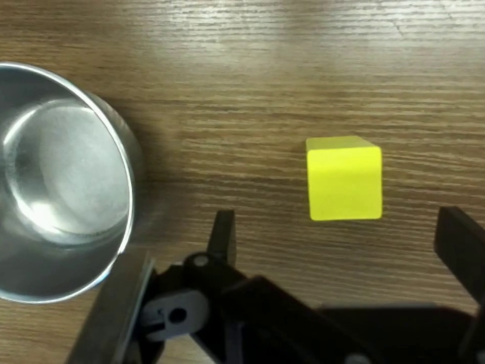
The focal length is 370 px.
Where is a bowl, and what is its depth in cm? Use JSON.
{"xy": [44, 182], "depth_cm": 22.8}
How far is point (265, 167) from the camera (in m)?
0.21
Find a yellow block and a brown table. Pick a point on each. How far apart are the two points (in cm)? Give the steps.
Yellow block: at (345, 185), depth ≈ 14.9 cm
Brown table: at (250, 126), depth ≈ 21.1 cm
Gap across the image ≈ 5.3 cm
Depth gap = 21.1 − 14.9 = 6.2 cm
Total distance = √(gap across the image² + depth gap²) = √(5.3² + 6.2²) = 8.2 cm
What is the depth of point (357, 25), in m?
0.20
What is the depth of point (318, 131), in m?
0.21
